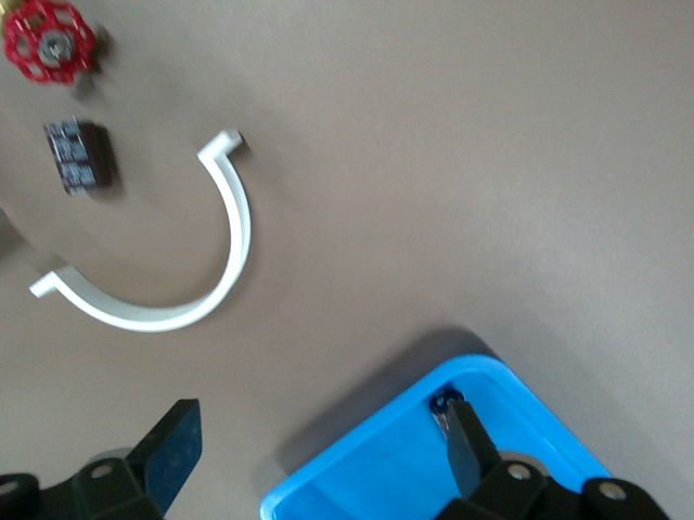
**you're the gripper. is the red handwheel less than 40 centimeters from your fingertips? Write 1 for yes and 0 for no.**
1

